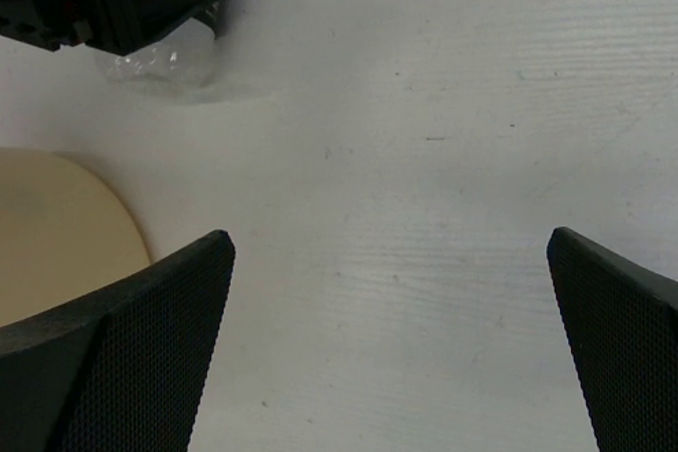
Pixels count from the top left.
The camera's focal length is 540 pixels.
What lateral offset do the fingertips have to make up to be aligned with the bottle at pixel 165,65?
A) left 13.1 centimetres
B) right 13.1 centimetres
A)
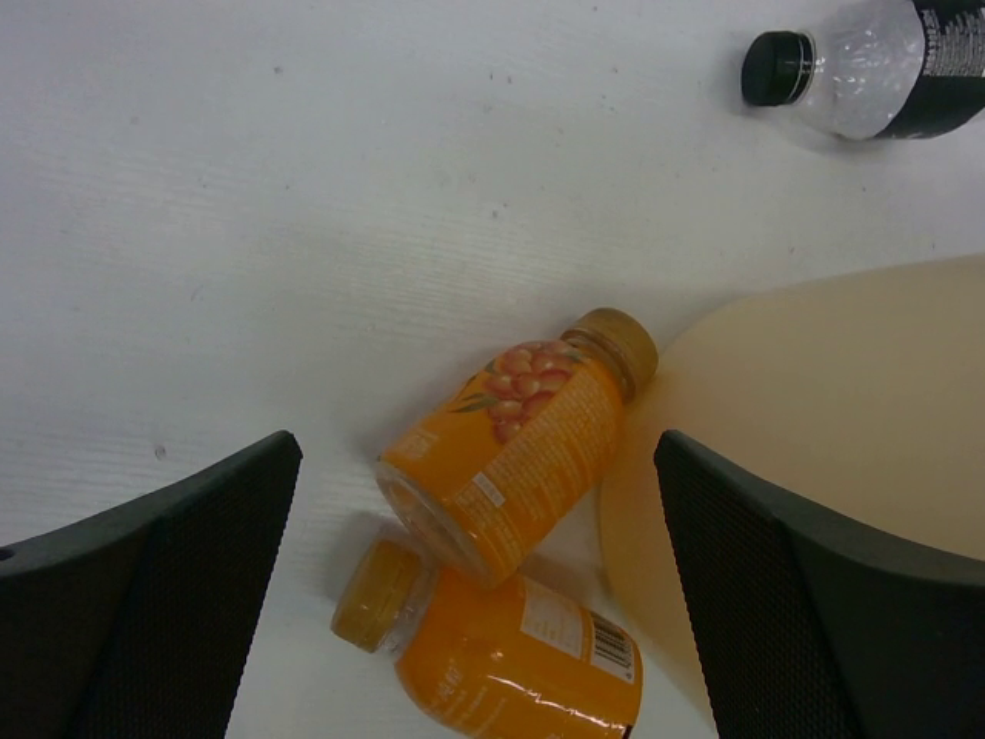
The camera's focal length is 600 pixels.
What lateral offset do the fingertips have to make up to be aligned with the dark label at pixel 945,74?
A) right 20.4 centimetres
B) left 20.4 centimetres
A)
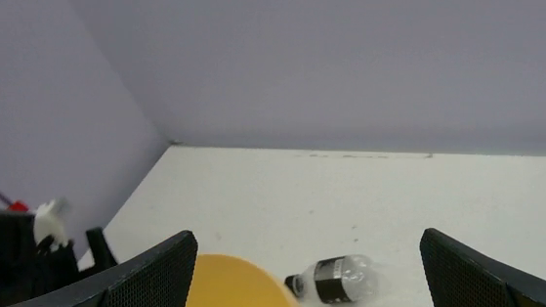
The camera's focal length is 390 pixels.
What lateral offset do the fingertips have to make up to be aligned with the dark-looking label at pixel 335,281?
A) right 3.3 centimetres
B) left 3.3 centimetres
A)
